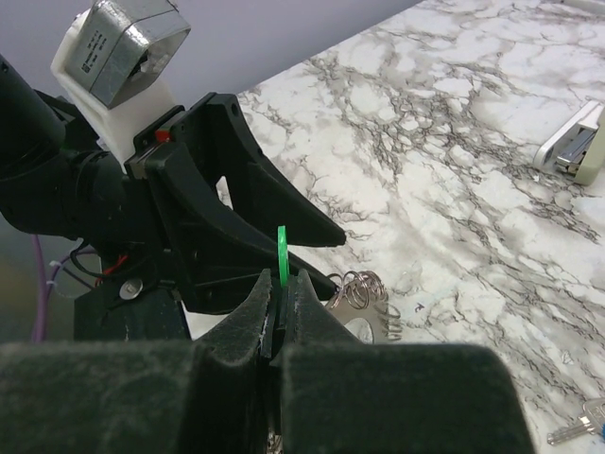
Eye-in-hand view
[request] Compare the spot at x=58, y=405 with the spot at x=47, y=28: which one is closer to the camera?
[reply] spot at x=58, y=405
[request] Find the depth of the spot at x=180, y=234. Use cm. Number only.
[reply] 18.5
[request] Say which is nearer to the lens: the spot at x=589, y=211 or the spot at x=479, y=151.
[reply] spot at x=589, y=211
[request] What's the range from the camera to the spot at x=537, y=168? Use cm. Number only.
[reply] 39.6
